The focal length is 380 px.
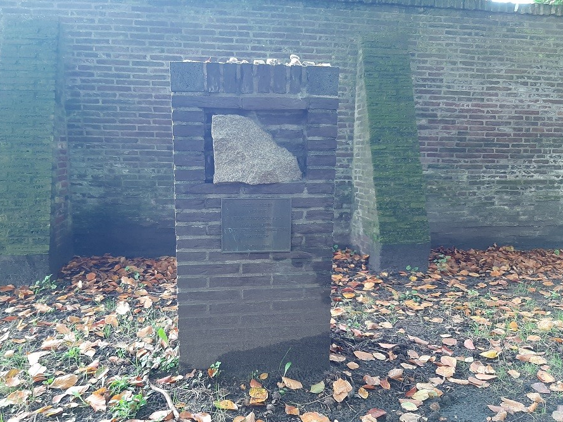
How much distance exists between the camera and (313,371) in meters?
2.83

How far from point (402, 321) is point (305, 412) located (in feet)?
5.74

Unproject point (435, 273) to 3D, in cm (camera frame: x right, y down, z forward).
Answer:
(212, 87, 528)

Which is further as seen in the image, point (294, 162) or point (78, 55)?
point (78, 55)

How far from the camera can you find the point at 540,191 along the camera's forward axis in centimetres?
658

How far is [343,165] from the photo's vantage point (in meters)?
6.10

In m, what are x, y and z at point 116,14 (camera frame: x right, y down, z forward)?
(-2.33, -2.77, 5.28)

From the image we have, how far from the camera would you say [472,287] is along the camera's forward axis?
190 inches

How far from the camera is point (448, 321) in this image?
3.81 meters

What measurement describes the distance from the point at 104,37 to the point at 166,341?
177 inches

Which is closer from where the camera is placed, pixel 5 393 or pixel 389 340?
pixel 5 393

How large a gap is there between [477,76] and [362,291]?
13.5ft

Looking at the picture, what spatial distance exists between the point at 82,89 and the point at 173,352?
425 cm

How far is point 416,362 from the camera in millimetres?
2994

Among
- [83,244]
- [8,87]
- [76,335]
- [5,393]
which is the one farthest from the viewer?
[83,244]

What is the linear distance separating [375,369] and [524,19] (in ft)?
20.6

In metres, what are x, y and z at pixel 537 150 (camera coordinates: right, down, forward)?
(4.32, -1.02, 6.49)

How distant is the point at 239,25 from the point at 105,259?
4.00 meters

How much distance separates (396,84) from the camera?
5618 millimetres

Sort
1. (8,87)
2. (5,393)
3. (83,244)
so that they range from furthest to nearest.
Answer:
(83,244) → (8,87) → (5,393)

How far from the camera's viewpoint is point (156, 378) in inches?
105

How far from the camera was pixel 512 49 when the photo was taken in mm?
6195
